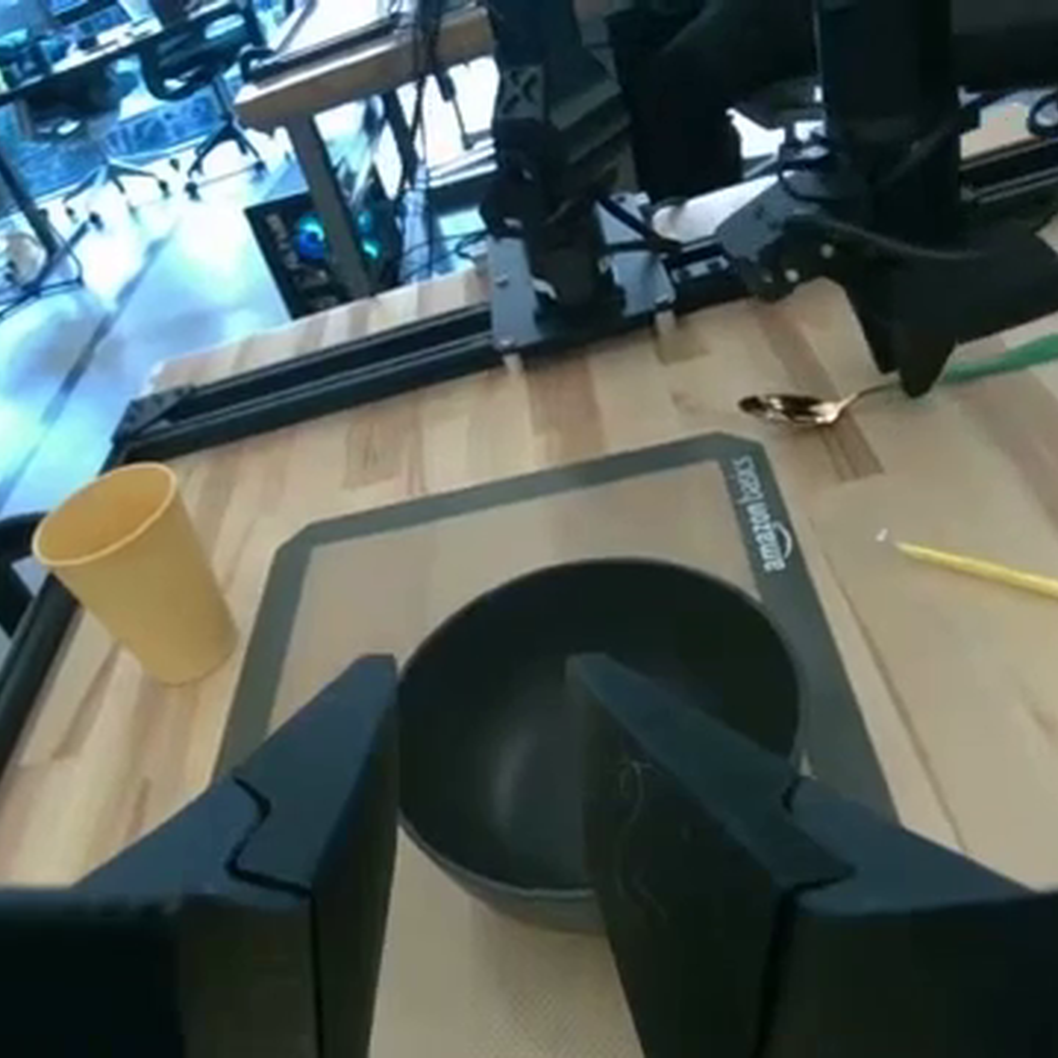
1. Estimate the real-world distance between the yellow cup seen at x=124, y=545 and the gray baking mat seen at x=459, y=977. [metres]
0.256 m
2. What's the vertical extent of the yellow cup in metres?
0.103 m
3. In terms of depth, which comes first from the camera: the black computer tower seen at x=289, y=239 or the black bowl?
the black bowl
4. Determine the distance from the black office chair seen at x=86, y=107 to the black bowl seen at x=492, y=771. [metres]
4.280 m
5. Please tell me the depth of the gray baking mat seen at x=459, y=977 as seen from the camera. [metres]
0.356 m
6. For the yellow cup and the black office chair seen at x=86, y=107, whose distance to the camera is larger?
the black office chair
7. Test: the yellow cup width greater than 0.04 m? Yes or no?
yes
